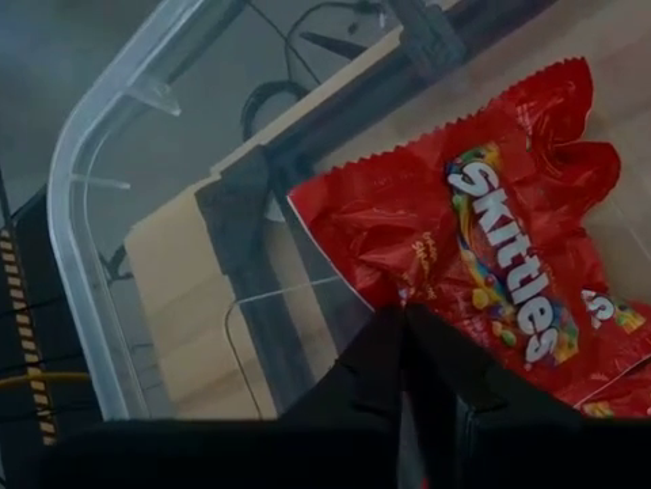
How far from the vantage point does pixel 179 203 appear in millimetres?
336

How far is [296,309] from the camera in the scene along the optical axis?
0.274m

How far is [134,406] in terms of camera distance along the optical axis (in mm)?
129

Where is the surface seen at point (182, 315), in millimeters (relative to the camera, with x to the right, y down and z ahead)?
(-106, 53, 333)

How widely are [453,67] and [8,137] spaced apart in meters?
2.713

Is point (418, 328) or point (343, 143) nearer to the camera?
point (418, 328)

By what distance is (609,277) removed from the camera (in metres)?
0.186

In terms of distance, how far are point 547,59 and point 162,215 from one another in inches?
11.05

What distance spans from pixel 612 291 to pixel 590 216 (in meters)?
0.035

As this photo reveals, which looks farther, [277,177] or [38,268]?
[38,268]

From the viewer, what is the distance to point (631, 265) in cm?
18.2

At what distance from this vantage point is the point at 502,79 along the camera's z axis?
0.701 feet

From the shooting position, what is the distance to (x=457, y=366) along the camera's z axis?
0.232 feet

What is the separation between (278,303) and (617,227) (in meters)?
0.189

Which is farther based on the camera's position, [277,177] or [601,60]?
[277,177]

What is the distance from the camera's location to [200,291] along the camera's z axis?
32.3 centimetres

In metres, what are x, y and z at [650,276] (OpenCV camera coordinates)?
(0.140, 0.014, 0.179)
